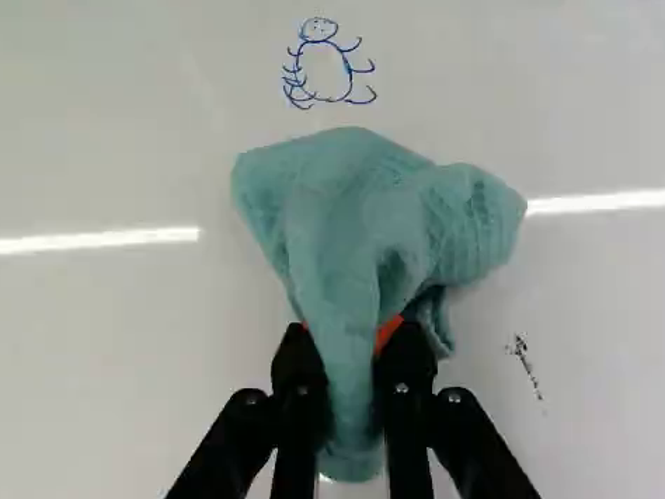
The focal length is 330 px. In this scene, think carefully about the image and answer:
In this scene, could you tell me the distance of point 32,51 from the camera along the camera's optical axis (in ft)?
1.03

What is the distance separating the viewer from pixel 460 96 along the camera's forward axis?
0.840 feet

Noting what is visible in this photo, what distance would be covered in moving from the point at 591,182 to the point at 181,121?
1.008 ft

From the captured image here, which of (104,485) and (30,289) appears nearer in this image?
(104,485)

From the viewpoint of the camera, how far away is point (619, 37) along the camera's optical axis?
0.854 ft

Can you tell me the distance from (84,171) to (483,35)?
33.5 centimetres

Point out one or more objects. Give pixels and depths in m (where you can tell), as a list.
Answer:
- blue doodle (324,63): 0.278 m
- bunched green towel (358,223)
- small black scribble (522,358): 0.193 m

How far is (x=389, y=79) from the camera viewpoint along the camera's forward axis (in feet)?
0.88

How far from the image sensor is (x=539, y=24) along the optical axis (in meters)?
0.27

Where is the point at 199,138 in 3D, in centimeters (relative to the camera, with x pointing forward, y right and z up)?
(26.6, -10.2, 8.6)

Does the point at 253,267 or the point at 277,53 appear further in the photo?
the point at 277,53

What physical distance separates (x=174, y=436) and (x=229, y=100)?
0.795 feet

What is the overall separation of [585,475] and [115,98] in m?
0.42

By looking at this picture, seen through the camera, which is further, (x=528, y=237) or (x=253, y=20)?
(x=253, y=20)

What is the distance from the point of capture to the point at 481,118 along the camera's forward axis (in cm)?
24.8

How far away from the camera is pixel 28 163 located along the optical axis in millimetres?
273

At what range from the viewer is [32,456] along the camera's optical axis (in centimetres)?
20.3

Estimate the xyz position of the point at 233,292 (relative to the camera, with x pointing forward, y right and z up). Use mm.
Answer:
(224, -65, -29)
